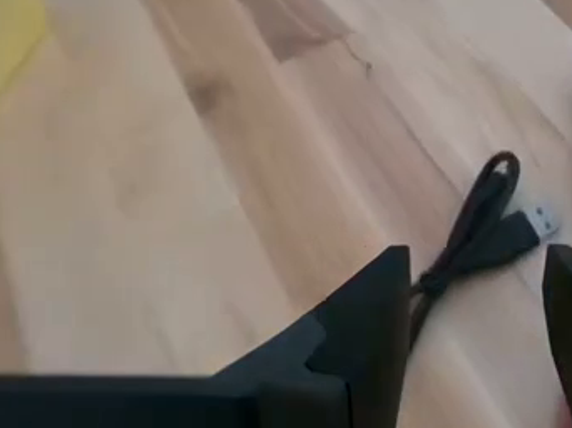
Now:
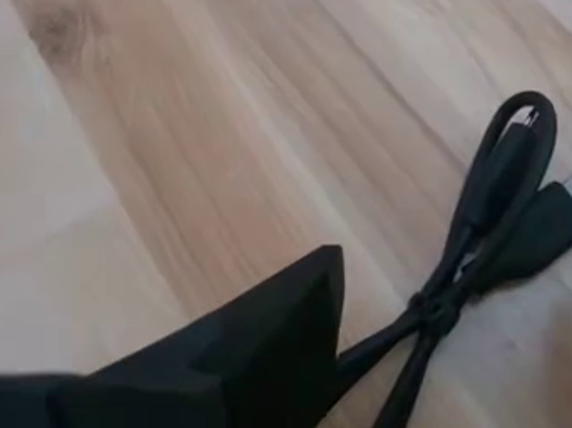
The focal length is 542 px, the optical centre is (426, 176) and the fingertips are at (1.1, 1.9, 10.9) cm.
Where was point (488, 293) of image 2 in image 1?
[469, 274]
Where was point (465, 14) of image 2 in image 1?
[474, 99]
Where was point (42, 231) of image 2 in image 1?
[192, 220]
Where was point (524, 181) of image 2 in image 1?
[496, 206]
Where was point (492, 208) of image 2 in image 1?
[475, 222]
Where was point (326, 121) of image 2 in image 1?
[377, 163]
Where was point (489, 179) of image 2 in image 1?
[475, 205]
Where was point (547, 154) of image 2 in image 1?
[512, 190]
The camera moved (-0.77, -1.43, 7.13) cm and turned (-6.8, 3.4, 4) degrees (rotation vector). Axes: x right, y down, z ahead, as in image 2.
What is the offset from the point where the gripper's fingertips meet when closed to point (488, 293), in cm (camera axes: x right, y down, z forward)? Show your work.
Same point in image 1: (469, 274)
Lens distortion: small
Without the rotation = (469, 274) rotated by (6.8, -3.4, -4) degrees = (441, 206)
Parallax in y = 206 − 293 = -87 px
Pixels from centre = 206 − 176 = 30 px
Depth = (focal length × move down − pixels from centre × move ahead) ÷ parallax = (542 × (-1.43) − 30 × 7.13) ÷ (-87) = (-775.06 − 213.9) ÷ (-87) = -988.96 ÷ (-87) = 11.4 cm
Right of the camera = (x − centre x) × depth ÷ focal length = (488 − 426) × 11.4 ÷ 542 = 1.3 cm
Down from the camera = (y − centre y) × depth ÷ focal length = (293 − 176) × 11.4 ÷ 542 = 2.5 cm
Offset = (right, down, depth) − fingertips = (1.3, 2.5, 11.4) − (1.1, 1.9, 10.9) = (0.2, 0.6, 0.5) cm
Between the fingers? yes
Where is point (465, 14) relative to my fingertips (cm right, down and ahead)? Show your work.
Same point in image 1: (474, 99)
Lens distortion: small
Without the rotation = (474, 99) rotated by (6.8, -3.4, -4) degrees = (435, 30)
Parallax in x = 435 − 465 = -30 px
Pixels from centre = 435 − 426 = 9 px
Depth = (focal length × move right − pixels from centre × move ahead) ÷ parallax = (542 × (-0.77) − 9 × 7.13) ÷ (-30) = (-417.34 − 64.17) ÷ (-30) = -481.51 ÷ (-30) = 16.1 cm
Right of the camera = (x − centre x) × depth ÷ focal length = (465 − 426) × 16.1 ÷ 542 = 1.2 cm
Down from the camera = (y − centre y) × depth ÷ focal length = (14 − 176) × 16.1 ÷ 542 = -4.8 cm
Offset = (right, down, depth) − fingertips = (1.2, -4.8, 16.1) − (1.1, 1.9, 10.9) = (0.1, -6.7, 5.2) cm
Between the fingers? no
